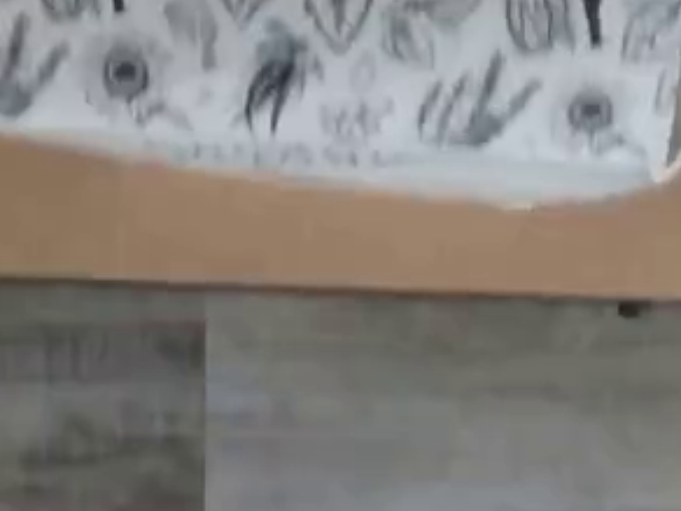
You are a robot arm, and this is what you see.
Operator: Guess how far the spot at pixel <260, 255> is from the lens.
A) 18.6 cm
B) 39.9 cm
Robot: B
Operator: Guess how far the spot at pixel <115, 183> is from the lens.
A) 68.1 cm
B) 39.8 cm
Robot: B
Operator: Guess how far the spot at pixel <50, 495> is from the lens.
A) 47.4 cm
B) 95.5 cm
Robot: A
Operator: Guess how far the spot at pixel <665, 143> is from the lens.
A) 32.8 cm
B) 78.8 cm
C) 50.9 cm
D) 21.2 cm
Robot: D
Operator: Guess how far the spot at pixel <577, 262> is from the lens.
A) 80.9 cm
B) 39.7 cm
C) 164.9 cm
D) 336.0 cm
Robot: B
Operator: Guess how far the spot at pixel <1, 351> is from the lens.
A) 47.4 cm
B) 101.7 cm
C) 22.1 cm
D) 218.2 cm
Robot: A
